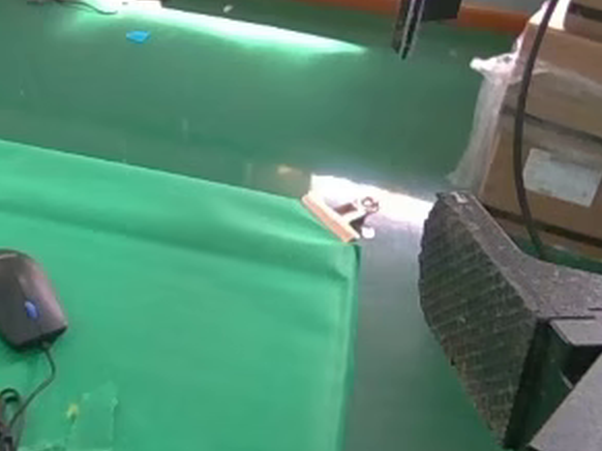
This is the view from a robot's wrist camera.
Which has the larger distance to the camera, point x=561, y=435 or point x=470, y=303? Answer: point x=470, y=303
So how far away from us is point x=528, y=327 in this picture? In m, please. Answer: 0.131 m
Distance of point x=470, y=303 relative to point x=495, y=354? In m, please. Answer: 0.010 m
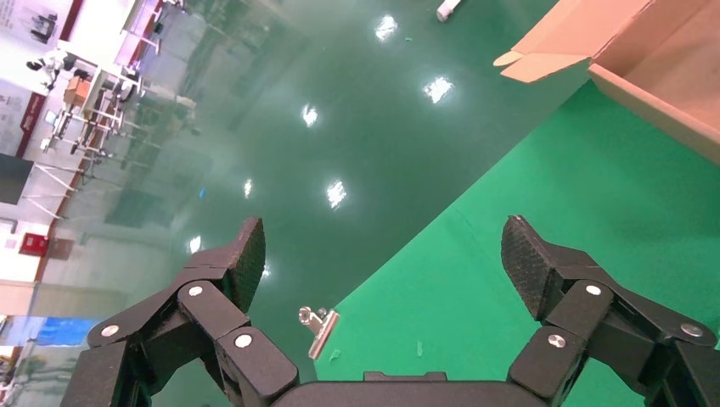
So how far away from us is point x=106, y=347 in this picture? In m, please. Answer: 0.083 m
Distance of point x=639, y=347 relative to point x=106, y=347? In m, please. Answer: 0.127 m
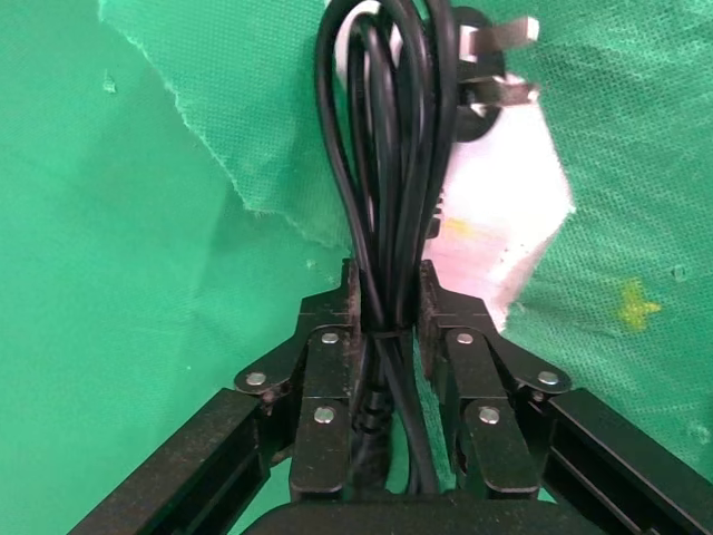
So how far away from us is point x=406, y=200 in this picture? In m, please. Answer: 0.143 m
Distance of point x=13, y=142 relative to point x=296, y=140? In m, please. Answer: 0.125 m
